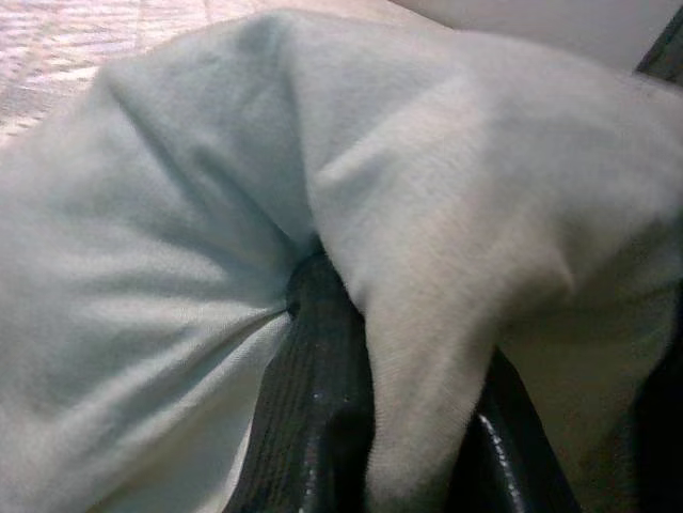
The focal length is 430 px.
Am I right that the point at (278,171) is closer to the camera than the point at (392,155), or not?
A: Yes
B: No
B
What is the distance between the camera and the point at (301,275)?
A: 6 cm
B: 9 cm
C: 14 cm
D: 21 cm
B
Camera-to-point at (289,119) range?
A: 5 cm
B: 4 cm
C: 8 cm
C
